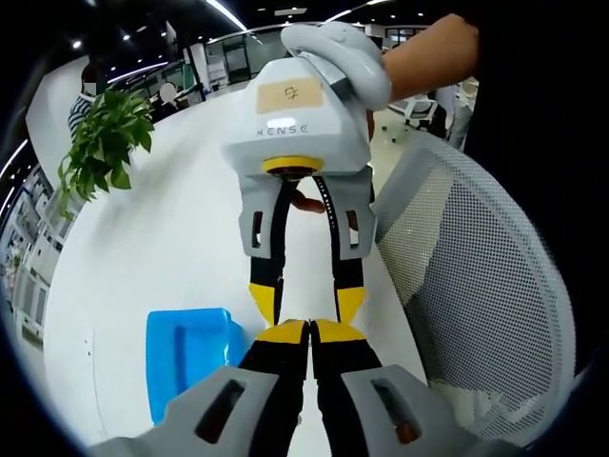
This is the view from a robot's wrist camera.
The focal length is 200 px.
Checking the spot at pixel (221, 158) against the spot at pixel (172, 281), the one with less depth is the spot at pixel (172, 281).
The depth at the spot at pixel (387, 316) is 8 in.
The straight-line distance between the spot at pixel (175, 245) and the spot at pixel (261, 127) is 13 in.
The spot at pixel (451, 216) appears at a camera distance of 8 in.
In this image, the depth of the spot at pixel (220, 110) is roughly 33 in.
The range from the camera to the spot at pixel (175, 245) is 12 in.
The segment joining the spot at pixel (220, 110) and the spot at pixel (172, 281) has a length of 37 in.
